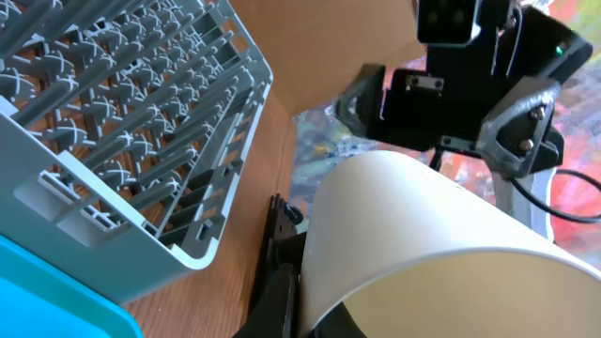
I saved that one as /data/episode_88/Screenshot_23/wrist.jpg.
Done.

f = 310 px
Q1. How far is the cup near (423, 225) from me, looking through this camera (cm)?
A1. The cup near (423, 225) lies at roughly 6.9 cm from the camera.

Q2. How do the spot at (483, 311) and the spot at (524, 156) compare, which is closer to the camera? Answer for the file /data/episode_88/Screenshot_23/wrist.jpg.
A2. When the spot at (483, 311) and the spot at (524, 156) are compared by distance to the camera, the closer is the spot at (483, 311).

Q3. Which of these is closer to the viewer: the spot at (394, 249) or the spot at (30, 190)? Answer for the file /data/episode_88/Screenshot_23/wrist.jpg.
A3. Comparing the spot at (394, 249) with the spot at (30, 190), the nearer to the camera is the spot at (394, 249).

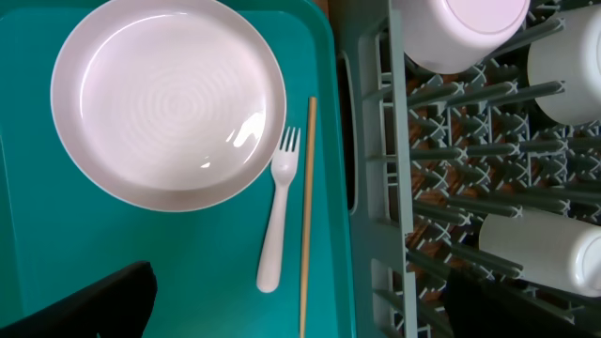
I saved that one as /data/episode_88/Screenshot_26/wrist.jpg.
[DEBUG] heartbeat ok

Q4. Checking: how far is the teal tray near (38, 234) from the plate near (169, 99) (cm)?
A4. The teal tray near (38, 234) and the plate near (169, 99) sit about 15.8 cm from each other.

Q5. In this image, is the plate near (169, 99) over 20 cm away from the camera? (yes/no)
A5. yes

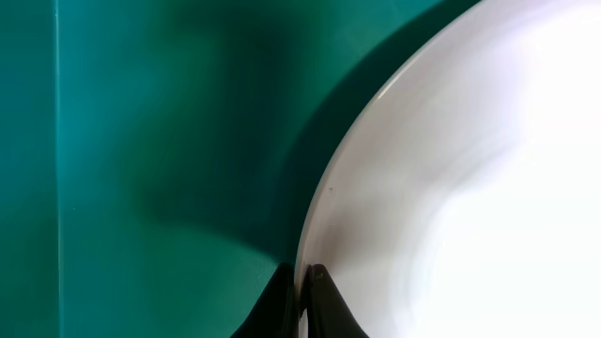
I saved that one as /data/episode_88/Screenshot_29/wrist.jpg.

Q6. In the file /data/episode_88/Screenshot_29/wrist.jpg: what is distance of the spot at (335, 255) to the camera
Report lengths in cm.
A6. The estimated depth of the spot at (335, 255) from the camera is 9.4 cm.

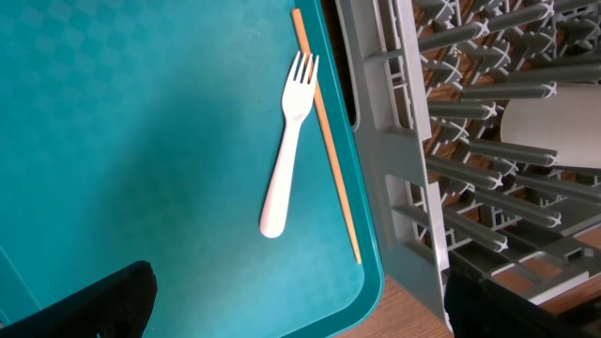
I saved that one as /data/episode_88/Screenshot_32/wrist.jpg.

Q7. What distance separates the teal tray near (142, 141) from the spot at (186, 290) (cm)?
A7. Straight-line distance, the teal tray near (142, 141) to the spot at (186, 290): 13.7 cm.

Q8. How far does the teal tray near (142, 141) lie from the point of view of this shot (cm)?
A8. From the viewpoint of this photo, the teal tray near (142, 141) is 23.8 cm away.

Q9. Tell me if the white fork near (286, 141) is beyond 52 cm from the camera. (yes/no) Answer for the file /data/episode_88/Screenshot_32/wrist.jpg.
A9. no

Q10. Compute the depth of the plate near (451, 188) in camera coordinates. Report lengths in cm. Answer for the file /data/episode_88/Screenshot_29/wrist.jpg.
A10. From where the picture was taken, the plate near (451, 188) is about 8.7 cm away.

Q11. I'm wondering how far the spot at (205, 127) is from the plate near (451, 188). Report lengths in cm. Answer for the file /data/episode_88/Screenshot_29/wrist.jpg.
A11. In the real scene, the plate near (451, 188) and the spot at (205, 127) are separated by 7.3 cm, point to point.

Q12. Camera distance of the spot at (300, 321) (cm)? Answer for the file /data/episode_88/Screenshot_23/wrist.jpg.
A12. The spot at (300, 321) lies at roughly 6.7 cm from the camera.

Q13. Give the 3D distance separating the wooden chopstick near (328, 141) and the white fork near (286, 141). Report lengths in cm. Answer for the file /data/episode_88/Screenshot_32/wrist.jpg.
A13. Measured in 3D, the distance from the wooden chopstick near (328, 141) to the white fork near (286, 141) is 3.9 cm.

